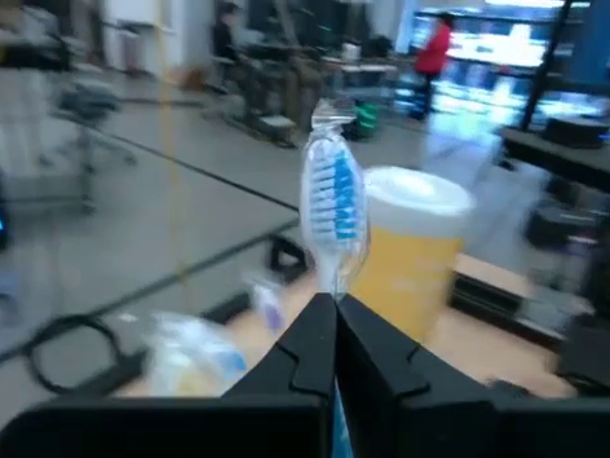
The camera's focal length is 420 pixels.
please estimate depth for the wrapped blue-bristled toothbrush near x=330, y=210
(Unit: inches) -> The camera is 4.4 inches from the wrapped blue-bristled toothbrush near x=330, y=210.
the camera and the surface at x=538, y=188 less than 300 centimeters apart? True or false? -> False
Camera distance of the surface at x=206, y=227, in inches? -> I'd estimate 101.0 inches.
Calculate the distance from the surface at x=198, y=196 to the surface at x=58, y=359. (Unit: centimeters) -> Roughly 168.6 centimeters in a straight line.
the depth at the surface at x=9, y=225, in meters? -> 2.132 meters, roughly.
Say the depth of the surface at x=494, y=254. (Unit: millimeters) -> The camera is 2570 millimeters from the surface at x=494, y=254.
